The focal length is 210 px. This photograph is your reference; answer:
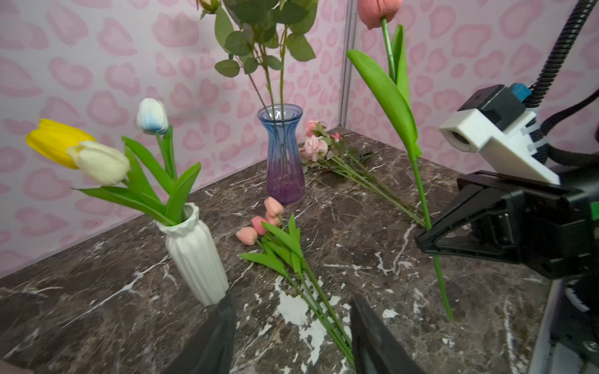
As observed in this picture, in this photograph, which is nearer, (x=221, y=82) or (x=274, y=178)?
(x=274, y=178)

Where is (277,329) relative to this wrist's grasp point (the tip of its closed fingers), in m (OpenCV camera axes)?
(-0.025, 0.166, 0.243)

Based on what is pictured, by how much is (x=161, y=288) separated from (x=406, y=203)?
0.579 metres

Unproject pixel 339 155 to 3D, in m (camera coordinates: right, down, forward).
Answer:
(0.148, -0.092, 0.667)

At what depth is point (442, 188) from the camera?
1.912 ft

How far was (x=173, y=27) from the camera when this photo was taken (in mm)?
479

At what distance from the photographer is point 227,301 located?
0.087 meters

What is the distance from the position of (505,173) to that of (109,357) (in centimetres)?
55.7

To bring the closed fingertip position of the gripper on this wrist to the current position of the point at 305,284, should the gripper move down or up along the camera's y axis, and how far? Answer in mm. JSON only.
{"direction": "down", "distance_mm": 118}

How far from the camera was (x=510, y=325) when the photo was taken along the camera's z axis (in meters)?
0.327

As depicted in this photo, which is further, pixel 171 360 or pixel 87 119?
pixel 87 119

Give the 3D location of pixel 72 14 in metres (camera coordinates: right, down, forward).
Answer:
(-0.402, -0.295, 0.382)

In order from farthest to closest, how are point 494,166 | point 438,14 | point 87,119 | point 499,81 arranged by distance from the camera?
point 438,14 → point 499,81 → point 87,119 → point 494,166

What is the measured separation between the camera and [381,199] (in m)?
0.560

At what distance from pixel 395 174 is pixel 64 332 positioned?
31.58 inches

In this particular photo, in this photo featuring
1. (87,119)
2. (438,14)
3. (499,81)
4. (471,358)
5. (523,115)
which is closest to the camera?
(523,115)

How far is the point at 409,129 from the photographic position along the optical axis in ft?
0.605

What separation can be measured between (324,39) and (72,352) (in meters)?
0.965

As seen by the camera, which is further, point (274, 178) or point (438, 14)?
point (438, 14)

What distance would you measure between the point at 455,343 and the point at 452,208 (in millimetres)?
239

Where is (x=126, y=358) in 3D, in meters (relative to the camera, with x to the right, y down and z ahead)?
(-0.252, 0.245, 0.317)

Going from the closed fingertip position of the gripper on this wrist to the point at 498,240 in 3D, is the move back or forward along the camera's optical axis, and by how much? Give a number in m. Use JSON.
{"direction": "forward", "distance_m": 0.095}

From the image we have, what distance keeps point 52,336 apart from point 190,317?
8.83 inches

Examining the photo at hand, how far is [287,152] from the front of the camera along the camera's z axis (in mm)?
490

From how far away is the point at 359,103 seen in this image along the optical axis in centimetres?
88.9

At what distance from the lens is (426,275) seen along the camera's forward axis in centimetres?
39.4

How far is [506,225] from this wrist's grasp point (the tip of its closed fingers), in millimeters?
204
